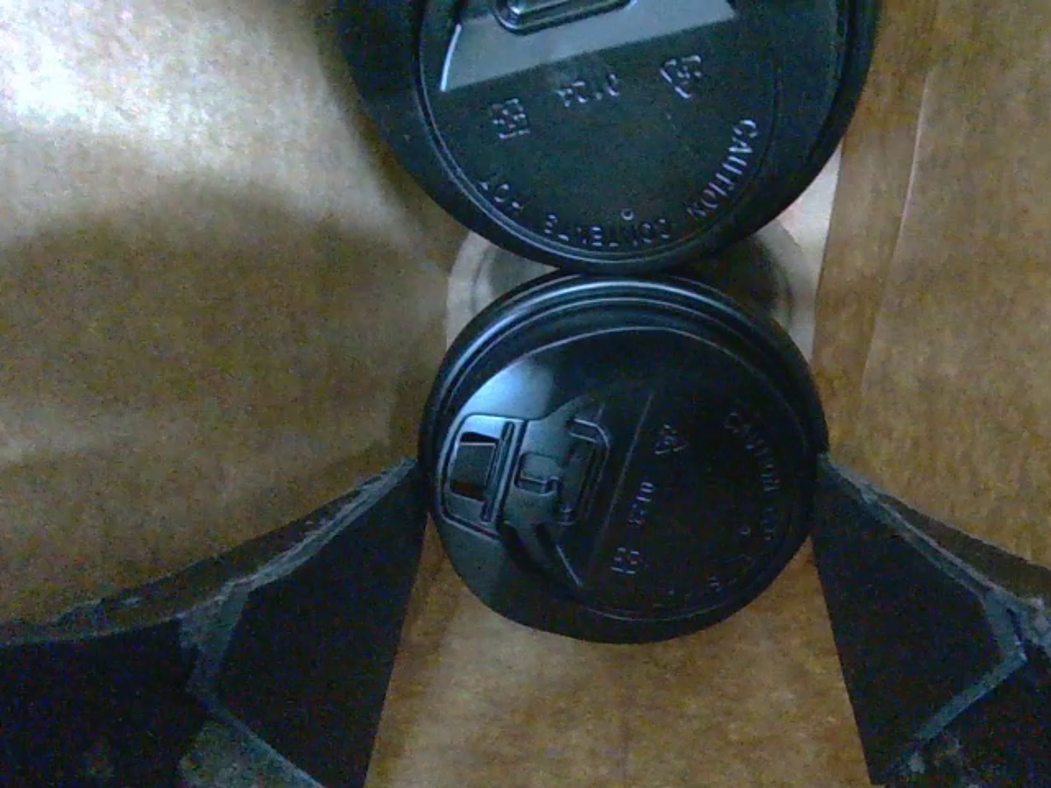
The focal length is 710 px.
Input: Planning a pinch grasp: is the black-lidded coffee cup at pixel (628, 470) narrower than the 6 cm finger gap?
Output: no
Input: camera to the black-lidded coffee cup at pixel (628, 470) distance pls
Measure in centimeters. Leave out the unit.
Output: 14.4
